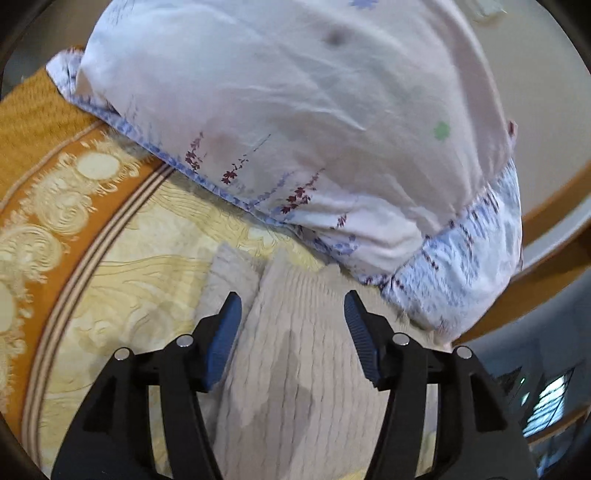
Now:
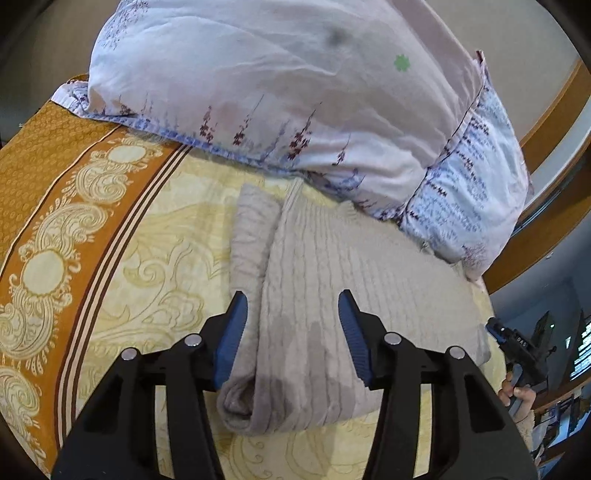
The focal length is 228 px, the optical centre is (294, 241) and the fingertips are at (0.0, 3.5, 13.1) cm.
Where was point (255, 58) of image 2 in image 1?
[273, 84]
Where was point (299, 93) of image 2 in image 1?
[314, 142]
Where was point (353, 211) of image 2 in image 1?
[339, 274]
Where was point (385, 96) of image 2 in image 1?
[411, 164]
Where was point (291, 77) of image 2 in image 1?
[311, 120]
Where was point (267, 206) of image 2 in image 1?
[245, 279]
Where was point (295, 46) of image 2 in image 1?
[328, 81]
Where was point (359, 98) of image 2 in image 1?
[382, 162]
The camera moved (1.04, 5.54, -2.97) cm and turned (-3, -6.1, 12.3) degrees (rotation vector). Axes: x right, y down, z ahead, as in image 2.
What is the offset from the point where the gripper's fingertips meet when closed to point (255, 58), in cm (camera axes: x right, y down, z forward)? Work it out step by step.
Same point in image 1: (273, 84)
Lens distortion: too large to triangulate
Depth by eye ≈ 15.2 cm
Right of the camera ≈ -3.5 cm
Down from the camera ≈ -16.3 cm
Offset = (right, down, depth) − fingertips = (-3.5, -16.3, 15.2) − (0.0, 3.5, 13.1) = (-3.5, -19.8, 2.1) cm
Would closing now pinch that exact spot? no
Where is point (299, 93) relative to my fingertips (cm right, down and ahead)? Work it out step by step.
Same point in image 1: (314, 142)
Lens distortion: too large to triangulate
Depth by eye ≈ 18.8 cm
Right of the camera ≈ 0.5 cm
Down from the camera ≈ -14.4 cm
Offset = (right, down, depth) − fingertips = (0.5, -14.4, 18.8) − (0.0, 3.5, 13.1) = (0.5, -17.9, 5.7) cm
Would closing now pinch that exact spot? no
